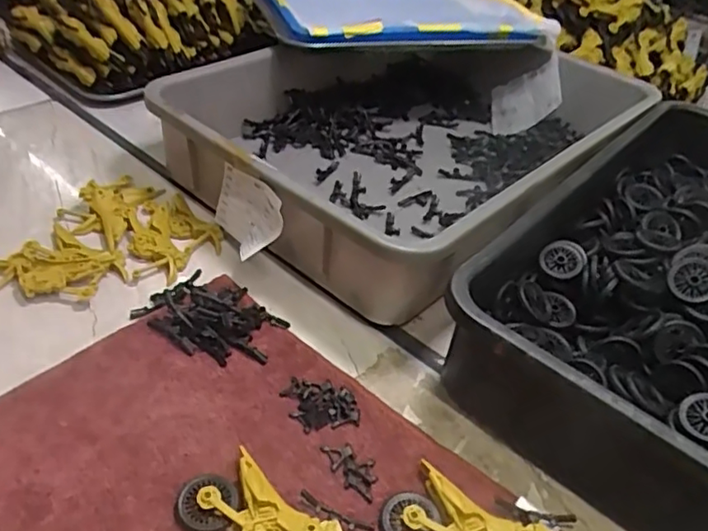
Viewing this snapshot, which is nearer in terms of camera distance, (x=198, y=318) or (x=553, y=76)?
(x=198, y=318)

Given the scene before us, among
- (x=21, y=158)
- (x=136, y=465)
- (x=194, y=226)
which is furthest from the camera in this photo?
(x=21, y=158)

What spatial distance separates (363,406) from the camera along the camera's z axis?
457 millimetres

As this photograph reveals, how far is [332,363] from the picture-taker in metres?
0.489

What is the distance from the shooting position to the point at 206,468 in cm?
39.8

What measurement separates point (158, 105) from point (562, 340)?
418mm

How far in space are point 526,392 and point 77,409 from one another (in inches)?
12.00

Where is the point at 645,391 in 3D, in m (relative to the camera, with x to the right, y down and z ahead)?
(0.219, 0.095, 0.482)

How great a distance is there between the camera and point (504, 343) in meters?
0.401

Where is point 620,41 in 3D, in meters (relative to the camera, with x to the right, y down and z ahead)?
(0.367, -0.310, 0.883)

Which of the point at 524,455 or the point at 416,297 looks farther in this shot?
the point at 416,297

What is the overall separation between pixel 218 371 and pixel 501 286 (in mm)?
231

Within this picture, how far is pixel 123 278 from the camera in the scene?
0.523 metres

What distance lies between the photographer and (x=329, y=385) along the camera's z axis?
1.506ft

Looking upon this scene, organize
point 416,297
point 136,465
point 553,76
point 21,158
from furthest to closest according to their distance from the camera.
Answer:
point 553,76 → point 21,158 → point 416,297 → point 136,465

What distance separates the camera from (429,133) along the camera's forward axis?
78.9 centimetres

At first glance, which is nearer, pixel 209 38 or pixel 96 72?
pixel 96 72

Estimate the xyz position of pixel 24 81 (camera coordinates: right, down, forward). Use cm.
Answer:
(-41.4, -23.1, 74.4)

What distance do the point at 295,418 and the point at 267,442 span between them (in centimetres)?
2.8

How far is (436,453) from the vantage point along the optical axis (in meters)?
0.434

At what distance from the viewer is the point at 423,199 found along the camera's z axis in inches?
26.42

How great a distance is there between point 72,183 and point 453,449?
466mm

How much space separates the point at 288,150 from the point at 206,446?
15.84 inches
